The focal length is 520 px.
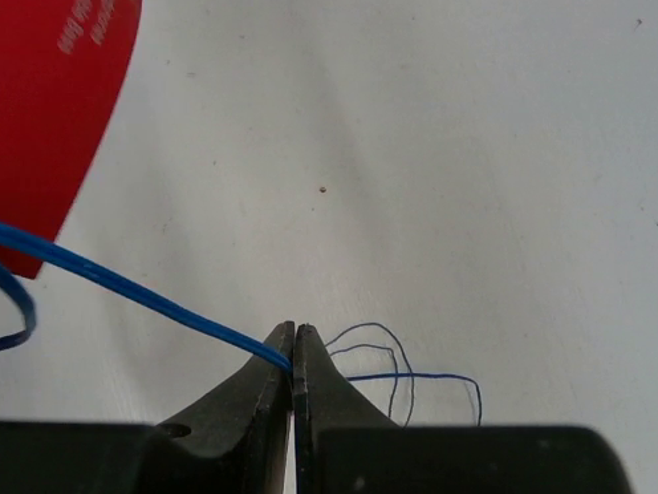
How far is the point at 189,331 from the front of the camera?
33.6 centimetres

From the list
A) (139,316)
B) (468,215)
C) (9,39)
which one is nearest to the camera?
(9,39)

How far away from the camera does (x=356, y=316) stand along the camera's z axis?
0.344m

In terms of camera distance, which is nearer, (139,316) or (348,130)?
(139,316)

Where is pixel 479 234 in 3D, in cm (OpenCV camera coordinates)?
(10.3, -0.8, 35.9)

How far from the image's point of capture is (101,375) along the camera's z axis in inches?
12.90

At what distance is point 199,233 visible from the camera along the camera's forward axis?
0.349m

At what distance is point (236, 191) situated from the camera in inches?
14.01

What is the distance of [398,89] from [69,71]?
321 mm

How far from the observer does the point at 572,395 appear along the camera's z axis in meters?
0.342

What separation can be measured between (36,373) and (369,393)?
217 mm

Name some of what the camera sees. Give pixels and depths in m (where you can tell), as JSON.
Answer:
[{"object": "thin blue cable", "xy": [133, 287]}, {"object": "slack cable", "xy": [429, 376]}, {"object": "red cup", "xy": [19, 113], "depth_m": 0.074}]

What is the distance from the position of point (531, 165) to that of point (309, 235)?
0.164m

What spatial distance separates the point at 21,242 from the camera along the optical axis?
0.238 ft

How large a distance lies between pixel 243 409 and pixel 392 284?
27.1cm

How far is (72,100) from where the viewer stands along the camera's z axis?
3.15 inches

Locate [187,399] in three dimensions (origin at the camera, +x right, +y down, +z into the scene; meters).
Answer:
(-0.091, 0.098, 0.328)

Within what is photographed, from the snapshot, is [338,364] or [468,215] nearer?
[338,364]
